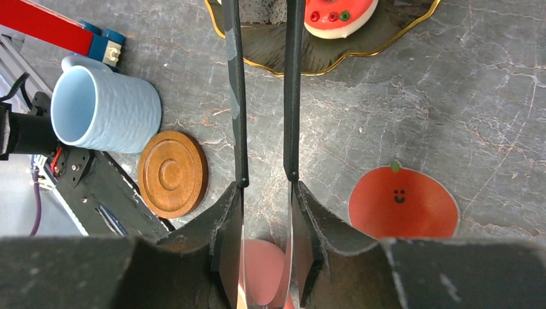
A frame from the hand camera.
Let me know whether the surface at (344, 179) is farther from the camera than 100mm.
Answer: yes
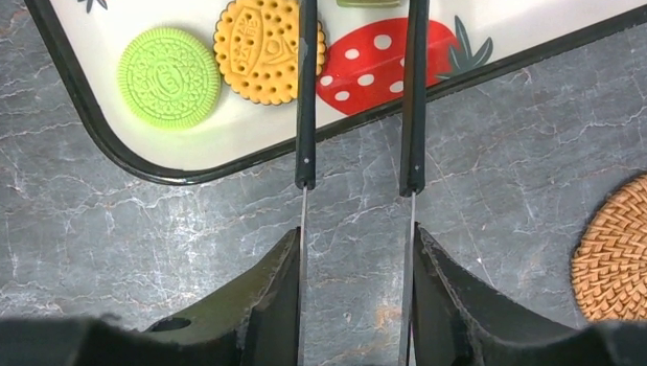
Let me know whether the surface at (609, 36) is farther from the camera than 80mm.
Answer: yes
